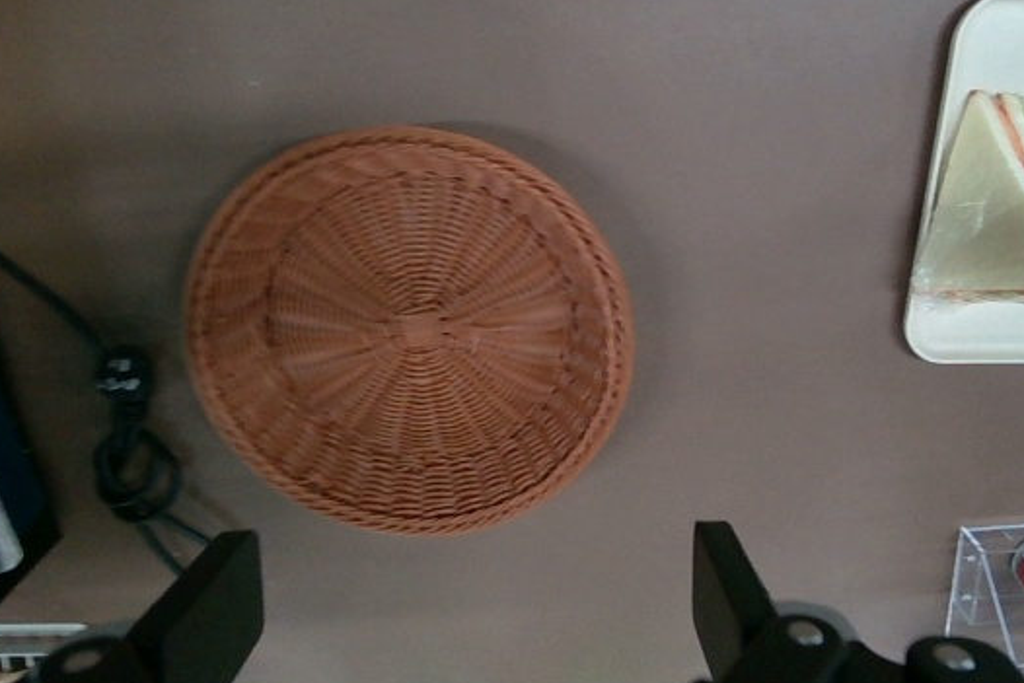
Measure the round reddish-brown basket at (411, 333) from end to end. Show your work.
True span ≈ 28.9 cm
Edge pixels: (187, 329), (631, 329)
Span in the image = 631 - 187 = 444 px
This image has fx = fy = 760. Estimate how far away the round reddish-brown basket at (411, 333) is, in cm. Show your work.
Distance = focal length · true span / span in the image = 760 · 28.9 / 444 = 49.5 cm
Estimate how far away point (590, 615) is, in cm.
64.2
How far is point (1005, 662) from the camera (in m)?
0.10
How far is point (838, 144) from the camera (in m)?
0.52
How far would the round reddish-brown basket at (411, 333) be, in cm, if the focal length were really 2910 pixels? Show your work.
Distance = focal length · true span / span in the image = 2910 · 28.9 / 444 = 189.4 cm
